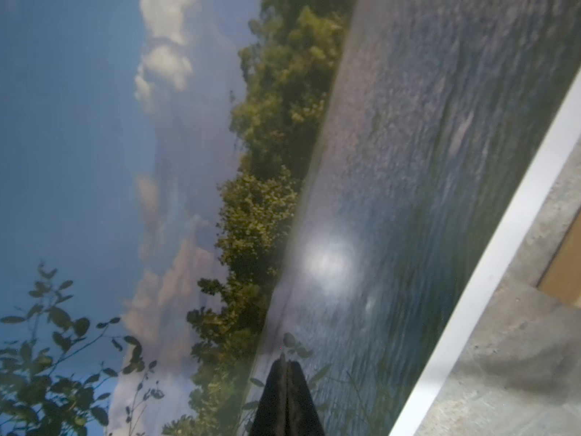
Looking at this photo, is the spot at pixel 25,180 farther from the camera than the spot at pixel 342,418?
no
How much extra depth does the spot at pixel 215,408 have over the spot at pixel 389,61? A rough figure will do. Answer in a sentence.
The range offset of the spot at pixel 215,408 beyond the spot at pixel 389,61 is 2 cm.
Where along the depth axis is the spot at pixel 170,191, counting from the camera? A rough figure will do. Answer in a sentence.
The distance between the lens and the spot at pixel 170,191 is 8 cm.
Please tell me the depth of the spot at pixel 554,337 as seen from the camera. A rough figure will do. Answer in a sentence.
The spot at pixel 554,337 appears at a camera distance of 14 cm.
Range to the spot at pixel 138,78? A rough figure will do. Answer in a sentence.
The spot at pixel 138,78 sits 7 cm from the camera.
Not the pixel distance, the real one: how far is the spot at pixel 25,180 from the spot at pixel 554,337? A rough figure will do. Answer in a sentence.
Between the spot at pixel 25,180 and the spot at pixel 554,337, the distance is 25 cm.
